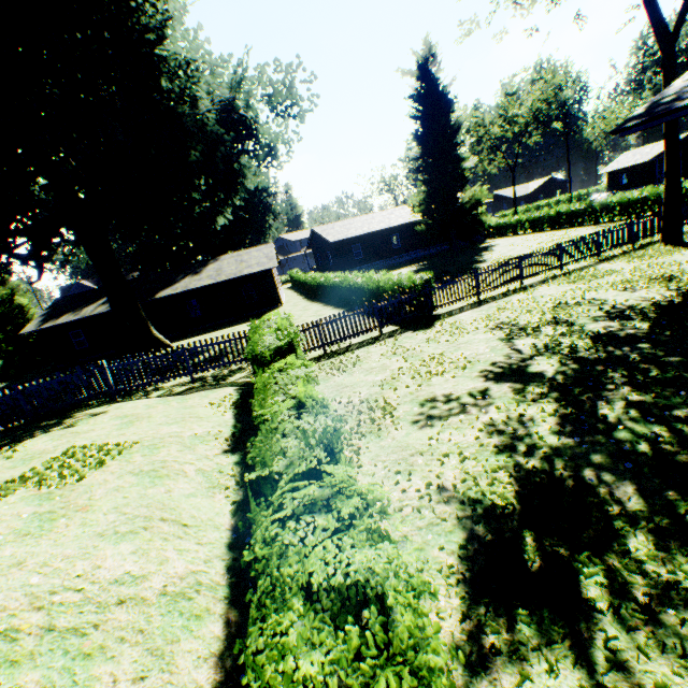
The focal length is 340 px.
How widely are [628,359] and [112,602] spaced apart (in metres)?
9.85

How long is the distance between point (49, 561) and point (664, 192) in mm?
24153

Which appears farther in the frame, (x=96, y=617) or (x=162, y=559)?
(x=162, y=559)

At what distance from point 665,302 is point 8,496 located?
15825mm

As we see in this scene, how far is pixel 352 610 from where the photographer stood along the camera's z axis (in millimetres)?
2197

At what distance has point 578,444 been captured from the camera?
5.44 metres

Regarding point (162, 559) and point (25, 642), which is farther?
point (162, 559)

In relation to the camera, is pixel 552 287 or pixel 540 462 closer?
pixel 540 462

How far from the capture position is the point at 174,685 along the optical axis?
3273 millimetres

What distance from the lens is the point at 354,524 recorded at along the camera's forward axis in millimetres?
2682

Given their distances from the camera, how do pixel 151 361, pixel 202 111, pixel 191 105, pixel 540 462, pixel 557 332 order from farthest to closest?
pixel 202 111, pixel 191 105, pixel 151 361, pixel 557 332, pixel 540 462

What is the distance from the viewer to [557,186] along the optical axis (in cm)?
7581

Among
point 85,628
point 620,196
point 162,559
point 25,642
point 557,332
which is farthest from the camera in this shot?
point 620,196

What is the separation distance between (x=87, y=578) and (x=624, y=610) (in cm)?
567

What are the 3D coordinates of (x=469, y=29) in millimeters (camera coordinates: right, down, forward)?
(6826, -17139, 18750)

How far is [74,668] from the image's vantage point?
319cm

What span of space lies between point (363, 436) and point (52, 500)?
5301mm

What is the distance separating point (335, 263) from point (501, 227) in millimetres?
20755

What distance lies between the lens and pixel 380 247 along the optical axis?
40.3 meters

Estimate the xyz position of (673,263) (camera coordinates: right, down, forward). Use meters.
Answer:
(12.76, -3.10, 13.32)

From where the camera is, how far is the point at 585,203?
32031 millimetres

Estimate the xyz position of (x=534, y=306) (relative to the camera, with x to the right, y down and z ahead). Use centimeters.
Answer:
(704, -137, 1269)

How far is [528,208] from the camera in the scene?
65.2 metres
